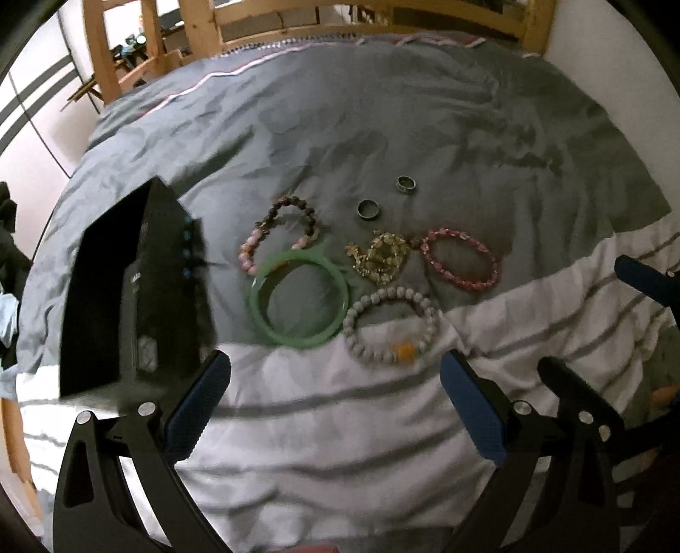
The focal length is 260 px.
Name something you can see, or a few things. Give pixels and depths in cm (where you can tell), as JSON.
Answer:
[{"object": "pink bead bracelet", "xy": [429, 259]}, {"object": "grey bead bracelet", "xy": [361, 340]}, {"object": "gold brooch", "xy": [380, 257], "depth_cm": 21.5}, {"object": "open black box", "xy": [127, 297], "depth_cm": 20.5}, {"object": "green bangle", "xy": [254, 304]}]

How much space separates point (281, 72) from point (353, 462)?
0.511 meters

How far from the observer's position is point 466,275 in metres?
0.207

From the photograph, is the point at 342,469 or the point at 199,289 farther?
the point at 199,289

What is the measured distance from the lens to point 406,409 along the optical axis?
0.164m

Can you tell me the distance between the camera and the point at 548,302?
0.182 metres

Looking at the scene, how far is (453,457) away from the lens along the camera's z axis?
0.456 feet

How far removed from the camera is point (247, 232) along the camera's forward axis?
0.217 m

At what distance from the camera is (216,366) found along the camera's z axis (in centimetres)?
9.4

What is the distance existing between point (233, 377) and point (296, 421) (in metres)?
0.053

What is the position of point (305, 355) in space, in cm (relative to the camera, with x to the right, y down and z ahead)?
(-2.3, 5.2, 18.5)

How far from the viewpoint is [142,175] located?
0.830 feet

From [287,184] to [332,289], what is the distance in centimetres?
11.6

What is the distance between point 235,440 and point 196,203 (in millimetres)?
222

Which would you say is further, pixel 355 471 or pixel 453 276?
pixel 453 276

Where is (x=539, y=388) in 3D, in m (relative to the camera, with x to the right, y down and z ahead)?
(0.168, 0.086, 0.156)

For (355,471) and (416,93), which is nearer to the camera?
(355,471)

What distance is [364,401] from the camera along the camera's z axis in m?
0.167
